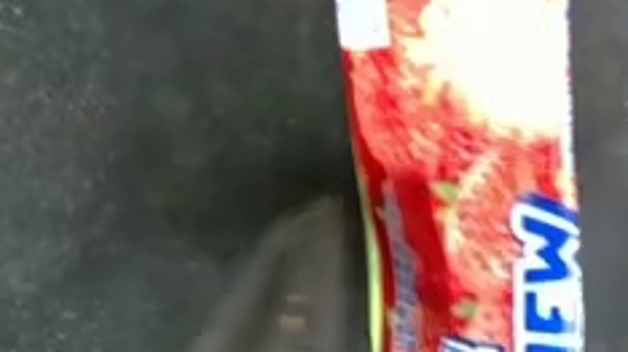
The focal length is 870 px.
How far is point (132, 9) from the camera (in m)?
0.099
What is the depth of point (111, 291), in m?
0.102
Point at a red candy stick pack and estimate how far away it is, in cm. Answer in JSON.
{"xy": [473, 235], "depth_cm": 10.1}
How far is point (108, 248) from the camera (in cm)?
10.1
